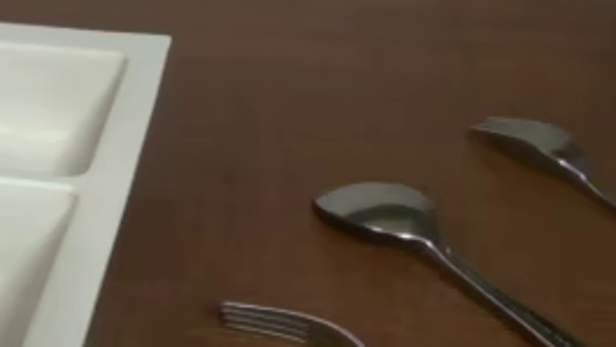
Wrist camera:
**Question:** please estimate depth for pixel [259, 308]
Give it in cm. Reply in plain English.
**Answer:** From the viewpoint of this photo, pixel [259, 308] is 31.5 centimetres away.

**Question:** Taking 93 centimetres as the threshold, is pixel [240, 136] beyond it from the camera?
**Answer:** No

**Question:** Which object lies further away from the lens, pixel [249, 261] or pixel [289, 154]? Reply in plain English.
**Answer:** Of pixel [249, 261] and pixel [289, 154], the more remote from the camera is pixel [289, 154].

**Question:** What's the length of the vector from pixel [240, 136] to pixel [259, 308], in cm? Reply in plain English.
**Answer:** The estimated distance from pixel [259, 308] to pixel [240, 136] is 12.6 centimetres.

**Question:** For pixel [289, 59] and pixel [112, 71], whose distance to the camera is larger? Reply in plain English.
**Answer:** In terms of distance to the camera, between pixel [289, 59] and pixel [112, 71] the larger belongs to pixel [289, 59].

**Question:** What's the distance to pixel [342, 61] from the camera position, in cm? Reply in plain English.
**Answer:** The camera sees pixel [342, 61] at a depth of 49.0 centimetres.

